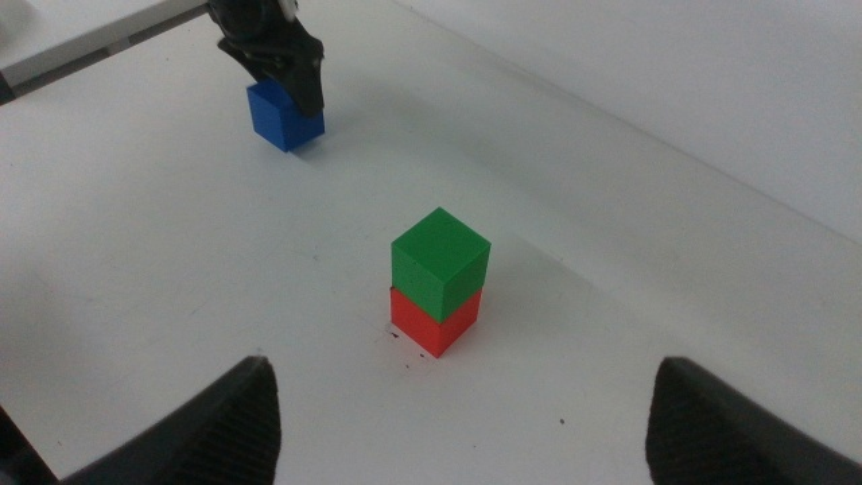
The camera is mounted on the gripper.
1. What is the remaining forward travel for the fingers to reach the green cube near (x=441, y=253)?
28.3 centimetres
